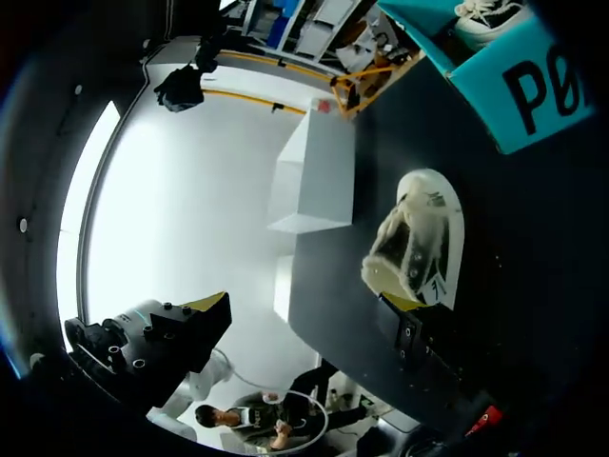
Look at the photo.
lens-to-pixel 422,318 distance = 70 millimetres
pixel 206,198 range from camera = 1576 millimetres
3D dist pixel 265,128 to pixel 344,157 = 1676 millimetres
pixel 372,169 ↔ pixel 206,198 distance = 1534 millimetres
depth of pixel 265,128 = 1858 millimetres
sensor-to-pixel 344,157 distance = 492 millimetres
